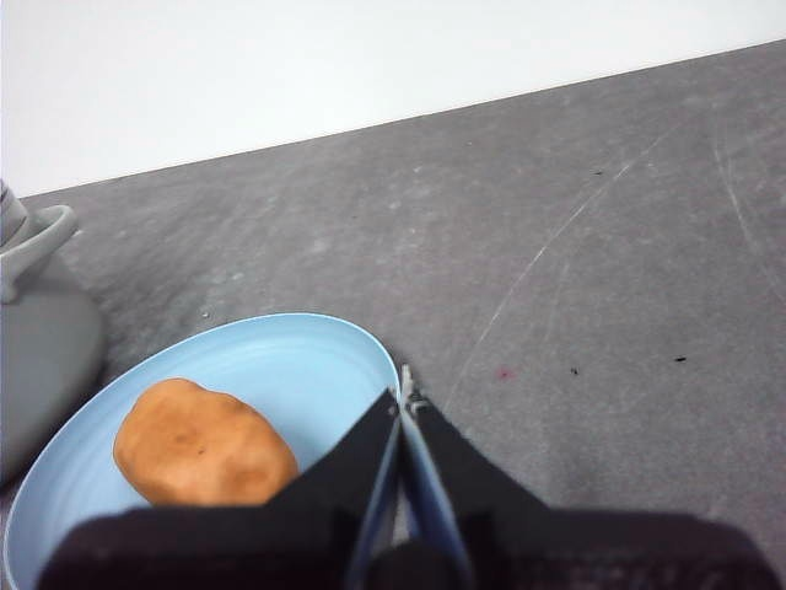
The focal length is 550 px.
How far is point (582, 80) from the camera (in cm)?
71.2
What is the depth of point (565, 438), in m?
0.263
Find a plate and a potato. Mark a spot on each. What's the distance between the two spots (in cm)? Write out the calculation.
Plate: at (312, 371), depth ~ 33.8 cm
Potato: at (192, 445), depth ~ 23.8 cm
Difference across the image ~ 3.9 cm
Depth difference = 33.8 - 23.8 = 10.0 cm
Total distance = sqrt(difference across the image**2 + depth difference**2) = sqrt(3.9**2 + 10.0**2) = 10.7 cm
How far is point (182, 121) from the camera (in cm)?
79.6
